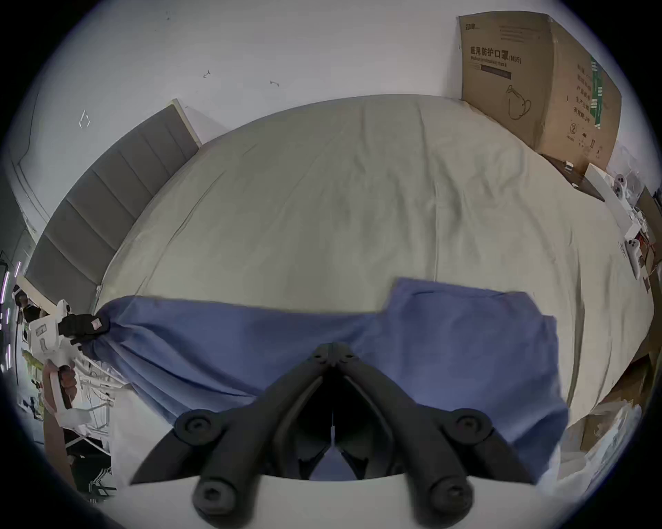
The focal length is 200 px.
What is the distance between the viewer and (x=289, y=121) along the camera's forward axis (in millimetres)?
600

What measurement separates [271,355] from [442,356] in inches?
6.14

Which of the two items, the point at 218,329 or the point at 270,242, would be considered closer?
the point at 218,329

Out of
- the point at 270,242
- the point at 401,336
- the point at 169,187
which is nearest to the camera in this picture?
the point at 401,336

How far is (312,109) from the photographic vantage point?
649mm

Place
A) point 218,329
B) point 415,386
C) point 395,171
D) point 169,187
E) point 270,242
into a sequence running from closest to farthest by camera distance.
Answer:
1. point 415,386
2. point 218,329
3. point 270,242
4. point 395,171
5. point 169,187

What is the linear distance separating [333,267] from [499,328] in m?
0.184

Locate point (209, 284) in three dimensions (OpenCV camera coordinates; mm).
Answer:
(-167, 28, 236)

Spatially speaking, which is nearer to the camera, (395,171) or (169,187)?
(395,171)

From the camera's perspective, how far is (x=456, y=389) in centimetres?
11.9

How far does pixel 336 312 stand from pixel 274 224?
160 mm

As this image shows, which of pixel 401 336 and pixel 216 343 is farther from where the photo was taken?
pixel 216 343

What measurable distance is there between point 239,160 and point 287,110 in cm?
55.5

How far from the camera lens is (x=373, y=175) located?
0.943 feet

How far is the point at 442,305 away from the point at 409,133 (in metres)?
0.404

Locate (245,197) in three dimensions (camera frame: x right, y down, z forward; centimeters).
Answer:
(-16.1, -12.7, 33.3)

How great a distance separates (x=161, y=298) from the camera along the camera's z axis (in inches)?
9.70

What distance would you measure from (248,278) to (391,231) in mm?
181

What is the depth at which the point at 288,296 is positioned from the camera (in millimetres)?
203

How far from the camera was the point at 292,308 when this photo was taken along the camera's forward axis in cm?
19.4

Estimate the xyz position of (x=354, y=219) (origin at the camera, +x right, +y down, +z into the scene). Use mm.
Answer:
(30, -58, 242)

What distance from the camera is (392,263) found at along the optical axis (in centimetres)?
19.8

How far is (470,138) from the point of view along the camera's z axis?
0.329 meters
